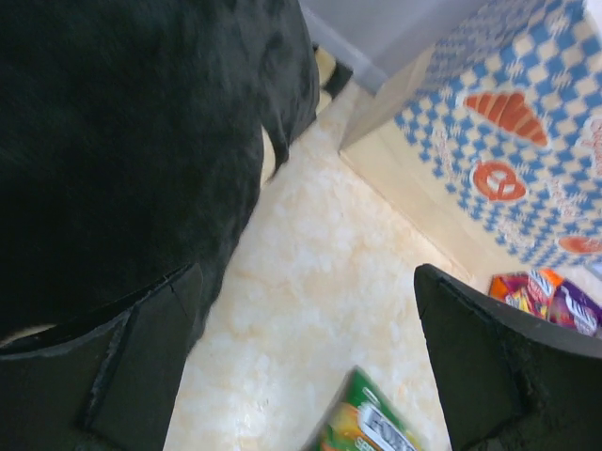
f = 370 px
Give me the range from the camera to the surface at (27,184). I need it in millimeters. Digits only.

121

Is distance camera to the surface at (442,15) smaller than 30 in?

Yes.

